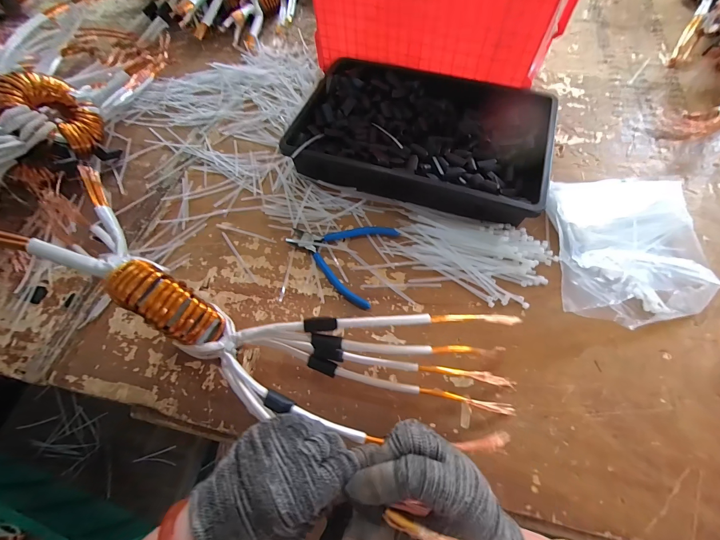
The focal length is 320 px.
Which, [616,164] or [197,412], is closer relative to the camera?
[197,412]

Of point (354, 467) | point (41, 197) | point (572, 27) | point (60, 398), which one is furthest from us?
point (60, 398)

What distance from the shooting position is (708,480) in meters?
0.308

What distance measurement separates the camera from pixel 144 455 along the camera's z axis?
2.866 ft

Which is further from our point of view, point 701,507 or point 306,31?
point 306,31

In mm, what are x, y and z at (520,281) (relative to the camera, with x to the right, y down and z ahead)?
(206, 14, 410)

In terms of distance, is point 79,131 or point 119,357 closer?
point 119,357

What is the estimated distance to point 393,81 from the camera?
0.544 m

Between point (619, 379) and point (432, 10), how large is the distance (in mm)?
548

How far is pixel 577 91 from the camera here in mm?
597

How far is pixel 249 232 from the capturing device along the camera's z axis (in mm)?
469

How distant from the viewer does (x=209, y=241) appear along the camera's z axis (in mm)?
459

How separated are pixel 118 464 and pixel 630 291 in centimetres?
116.7

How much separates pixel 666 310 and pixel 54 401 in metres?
1.390

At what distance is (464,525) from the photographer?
0.636 feet

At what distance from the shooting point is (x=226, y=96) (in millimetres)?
608

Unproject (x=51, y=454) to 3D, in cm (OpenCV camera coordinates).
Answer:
(-80.9, 48.3, 84.0)

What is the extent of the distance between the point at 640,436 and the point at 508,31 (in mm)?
530

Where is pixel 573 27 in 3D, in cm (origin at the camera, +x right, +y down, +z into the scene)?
(46.9, -53.4, 70.3)

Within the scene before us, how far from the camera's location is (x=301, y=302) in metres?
0.414

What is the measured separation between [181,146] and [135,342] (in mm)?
342

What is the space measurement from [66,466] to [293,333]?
3.162 ft

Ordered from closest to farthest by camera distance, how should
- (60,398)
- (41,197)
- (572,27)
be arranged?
1. (41,197)
2. (572,27)
3. (60,398)
